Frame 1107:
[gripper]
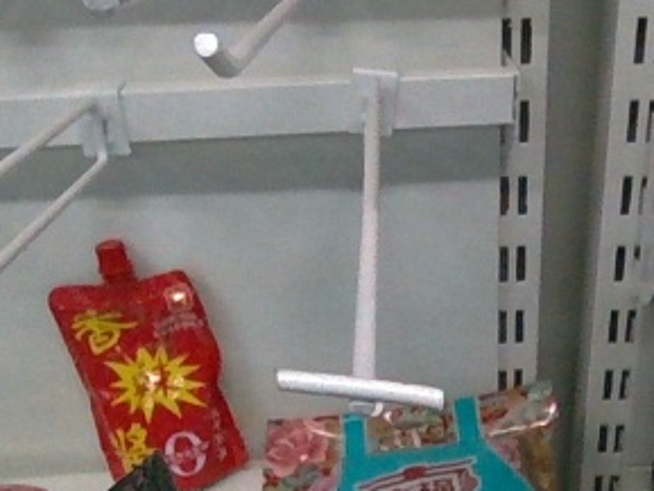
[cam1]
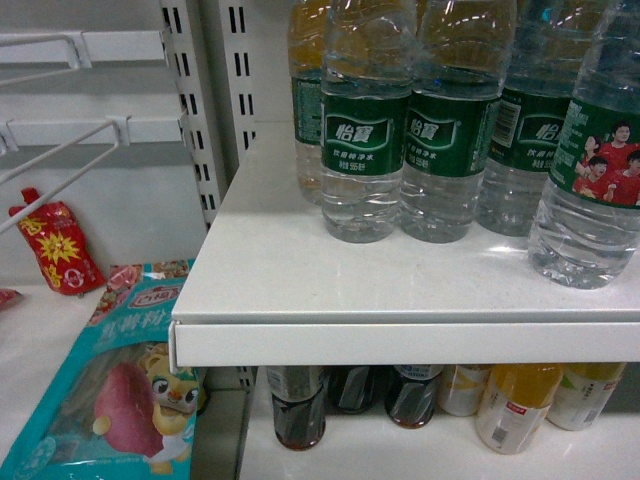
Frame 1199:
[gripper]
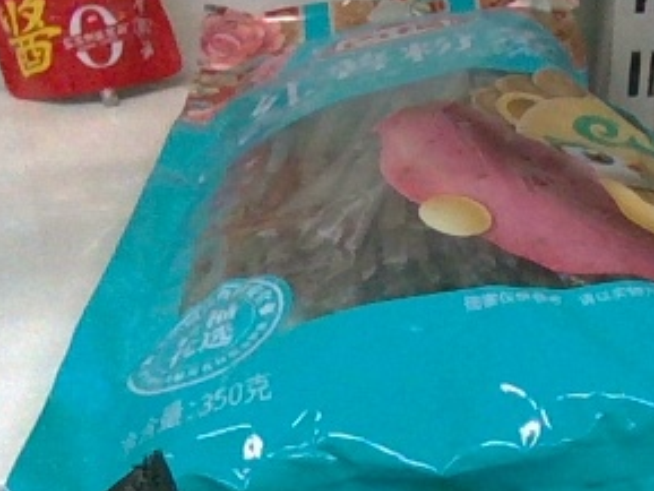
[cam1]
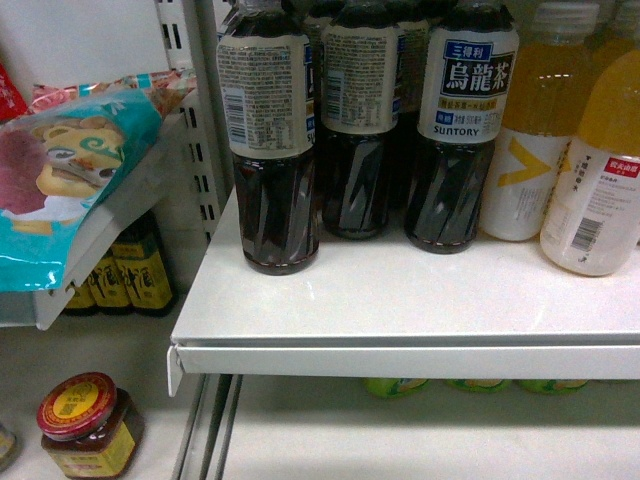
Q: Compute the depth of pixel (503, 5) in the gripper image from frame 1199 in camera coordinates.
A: Measured from the camera, pixel (503, 5) in the gripper image from frame 1199 is 48.4 cm away.
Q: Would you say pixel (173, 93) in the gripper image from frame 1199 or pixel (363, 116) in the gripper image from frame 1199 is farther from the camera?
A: Depth comparison of pixel (173, 93) in the gripper image from frame 1199 and pixel (363, 116) in the gripper image from frame 1199: the farther is pixel (173, 93) in the gripper image from frame 1199.
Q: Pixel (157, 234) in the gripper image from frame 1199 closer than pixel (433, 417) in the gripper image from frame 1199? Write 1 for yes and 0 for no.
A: 0
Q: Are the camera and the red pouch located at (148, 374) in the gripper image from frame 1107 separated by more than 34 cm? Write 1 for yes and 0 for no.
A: 1
